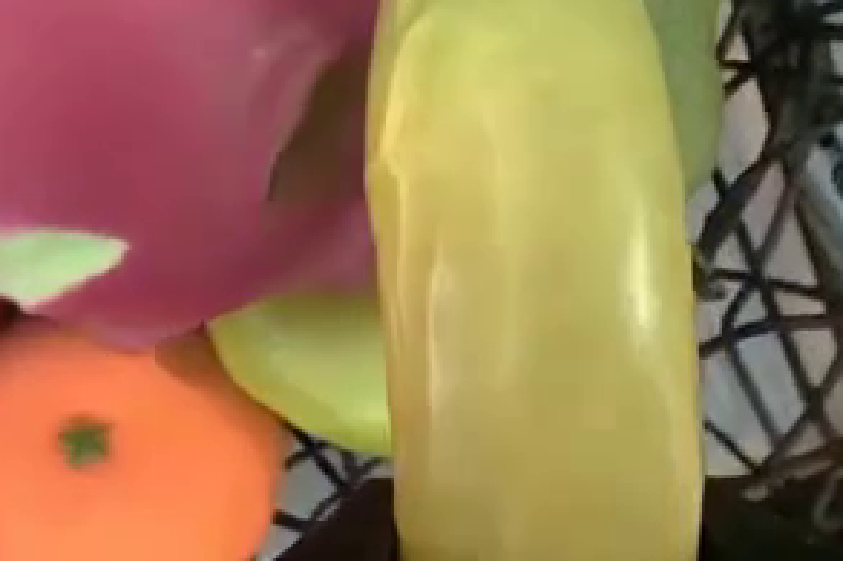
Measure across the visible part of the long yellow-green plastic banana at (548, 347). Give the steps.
True size ≈ 2.8 cm
Edge pixels: (388, 349), (695, 346)
Size in pixels = √((695 − 388)² + (349 − 346)²) = 307 px
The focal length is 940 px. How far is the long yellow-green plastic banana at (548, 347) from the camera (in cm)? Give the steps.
Distance from the camera = focal length × true size ÷ size in pixels = 940 × 2.8 ÷ 307 = 8.6 cm
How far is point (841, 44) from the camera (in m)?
0.245
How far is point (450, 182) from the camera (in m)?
0.082
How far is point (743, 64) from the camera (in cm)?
24.0
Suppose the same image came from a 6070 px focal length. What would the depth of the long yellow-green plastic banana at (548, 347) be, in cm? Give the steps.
Distance from the camera = focal length × true size ÷ size in pixels = 6070 × 2.8 ÷ 307 = 55.4 cm
